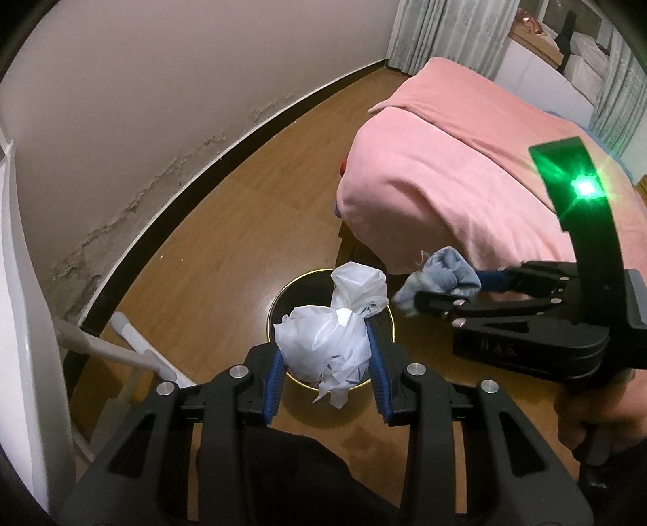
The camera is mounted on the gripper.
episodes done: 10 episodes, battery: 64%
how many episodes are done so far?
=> 10 episodes
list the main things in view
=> gripper, white plastic, bin, bed, cloth, hand, curtains
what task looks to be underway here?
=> A gripper seems to be putting crumpled white plastic into a bin or taking it out.
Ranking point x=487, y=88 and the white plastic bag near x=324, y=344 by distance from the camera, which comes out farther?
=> I think point x=487, y=88.
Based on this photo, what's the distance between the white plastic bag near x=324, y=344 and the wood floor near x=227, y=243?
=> About 748 millimeters.
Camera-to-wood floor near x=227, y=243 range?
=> Its depth is about 777 millimeters.
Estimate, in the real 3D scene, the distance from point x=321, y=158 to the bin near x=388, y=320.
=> About 840 millimeters.
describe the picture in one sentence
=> A black gripper with blue tips is over a round bin with white plastic on a wood floor, beside a pink-covered bed and a second hand-held gripper holding a grey-blue cloth.
